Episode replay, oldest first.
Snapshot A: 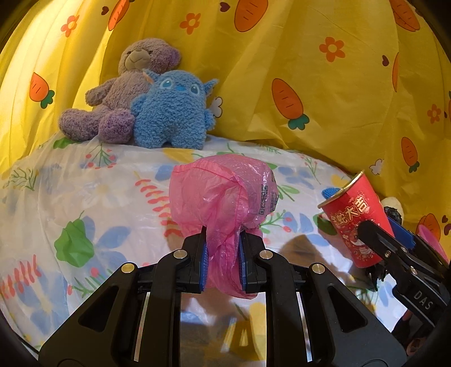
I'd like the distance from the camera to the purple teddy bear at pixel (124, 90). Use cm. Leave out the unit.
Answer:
36.6
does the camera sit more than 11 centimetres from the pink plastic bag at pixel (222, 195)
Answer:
No
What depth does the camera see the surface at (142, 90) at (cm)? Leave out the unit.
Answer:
38.1
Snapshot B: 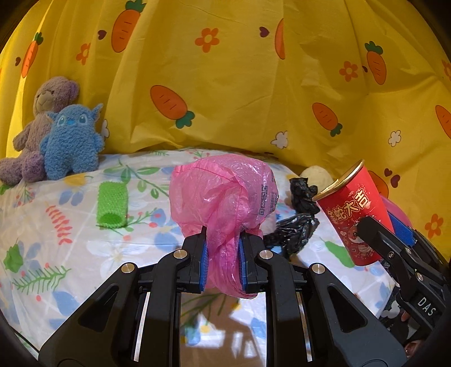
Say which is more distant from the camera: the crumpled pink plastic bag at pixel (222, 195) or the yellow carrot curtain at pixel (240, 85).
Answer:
yellow carrot curtain
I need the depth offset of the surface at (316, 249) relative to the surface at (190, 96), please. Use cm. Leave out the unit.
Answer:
-19.5
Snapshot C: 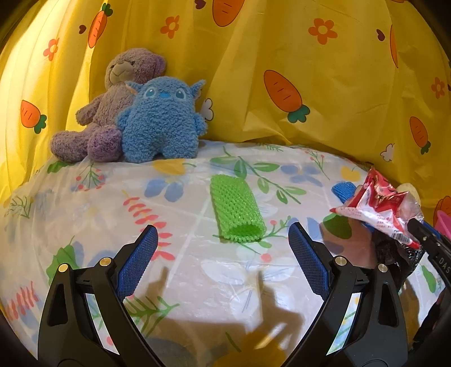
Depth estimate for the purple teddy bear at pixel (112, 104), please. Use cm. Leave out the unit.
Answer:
35.8
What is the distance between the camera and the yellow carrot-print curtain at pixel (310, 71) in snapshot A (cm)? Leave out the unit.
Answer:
36.5
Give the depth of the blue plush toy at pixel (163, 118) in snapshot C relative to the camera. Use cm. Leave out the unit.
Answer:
30.7
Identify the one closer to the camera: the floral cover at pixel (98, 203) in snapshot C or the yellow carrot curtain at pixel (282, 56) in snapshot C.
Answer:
floral cover
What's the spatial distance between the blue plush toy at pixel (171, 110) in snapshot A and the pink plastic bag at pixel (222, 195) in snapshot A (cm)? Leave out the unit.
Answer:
30.2
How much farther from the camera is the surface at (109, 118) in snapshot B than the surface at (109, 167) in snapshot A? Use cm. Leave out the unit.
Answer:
11.5
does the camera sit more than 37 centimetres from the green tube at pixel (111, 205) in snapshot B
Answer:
No
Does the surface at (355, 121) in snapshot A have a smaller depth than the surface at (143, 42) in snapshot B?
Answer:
No
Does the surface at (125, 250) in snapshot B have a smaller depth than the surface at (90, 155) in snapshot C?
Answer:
Yes
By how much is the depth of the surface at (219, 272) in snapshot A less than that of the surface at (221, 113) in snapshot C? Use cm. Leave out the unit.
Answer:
28.2
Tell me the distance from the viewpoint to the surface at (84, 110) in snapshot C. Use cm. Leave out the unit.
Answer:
35.8
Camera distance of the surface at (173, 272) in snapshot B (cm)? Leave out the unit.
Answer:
6.5
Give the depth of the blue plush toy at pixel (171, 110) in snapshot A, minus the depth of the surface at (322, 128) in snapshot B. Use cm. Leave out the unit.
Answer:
-24.4
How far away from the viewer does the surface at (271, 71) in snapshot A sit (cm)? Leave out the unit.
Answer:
37.5
